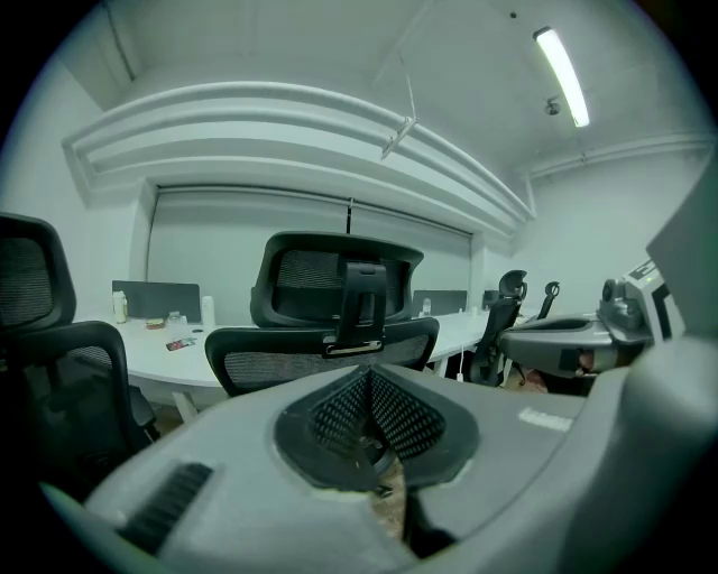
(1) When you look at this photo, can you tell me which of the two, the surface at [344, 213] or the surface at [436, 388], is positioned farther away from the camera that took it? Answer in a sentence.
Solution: The surface at [344, 213] is farther.
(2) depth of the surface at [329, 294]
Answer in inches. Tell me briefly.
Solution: Estimated at 11.7 in.
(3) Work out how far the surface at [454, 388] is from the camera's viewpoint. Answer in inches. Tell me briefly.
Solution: Looks like 2.9 in.
